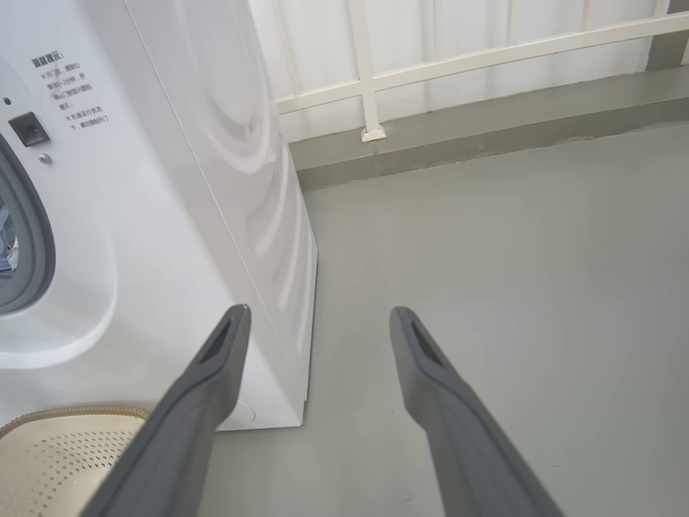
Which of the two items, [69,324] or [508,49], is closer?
[69,324]

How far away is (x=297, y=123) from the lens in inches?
41.99

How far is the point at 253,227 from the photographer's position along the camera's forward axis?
1.310 ft

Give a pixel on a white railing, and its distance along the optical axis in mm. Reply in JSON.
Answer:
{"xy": [495, 55], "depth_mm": 953}

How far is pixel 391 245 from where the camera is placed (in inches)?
30.88

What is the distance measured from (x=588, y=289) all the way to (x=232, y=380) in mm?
658

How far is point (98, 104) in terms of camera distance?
0.678 feet

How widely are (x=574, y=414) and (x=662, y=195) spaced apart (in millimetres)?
560

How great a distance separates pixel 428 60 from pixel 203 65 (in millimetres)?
841

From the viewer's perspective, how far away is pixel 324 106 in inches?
41.05

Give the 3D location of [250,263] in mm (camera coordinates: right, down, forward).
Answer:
(-102, 6, 371)

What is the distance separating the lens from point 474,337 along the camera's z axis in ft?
1.84

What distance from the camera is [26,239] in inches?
11.25

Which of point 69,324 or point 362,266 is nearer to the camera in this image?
point 69,324

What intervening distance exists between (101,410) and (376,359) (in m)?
0.39

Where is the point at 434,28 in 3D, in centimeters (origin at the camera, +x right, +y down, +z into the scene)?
(23.6, -60.3, 92.7)

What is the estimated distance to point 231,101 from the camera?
1.233 feet

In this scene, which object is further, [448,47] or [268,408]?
[448,47]
